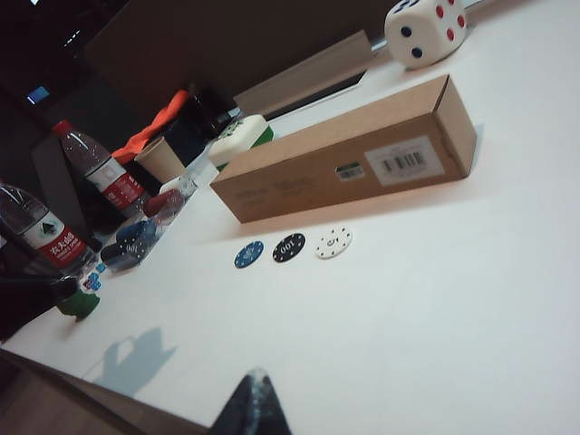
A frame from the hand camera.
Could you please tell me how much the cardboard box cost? Sorry, the photo can't tell me.
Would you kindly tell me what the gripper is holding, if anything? The gripper doesn't appear to be holding anything.
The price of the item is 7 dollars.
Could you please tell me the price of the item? The price of the item is 7 dollars.
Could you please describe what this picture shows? A tilted view of a white tabletop shows a long cardboard box, three round chips, a large white die, and various items along the left side, including bottles with red labels.
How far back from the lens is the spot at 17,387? 222.1 cm
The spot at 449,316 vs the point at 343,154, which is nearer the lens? the spot at 449,316
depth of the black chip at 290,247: 41.4 cm
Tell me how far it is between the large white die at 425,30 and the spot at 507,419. 48.7 cm
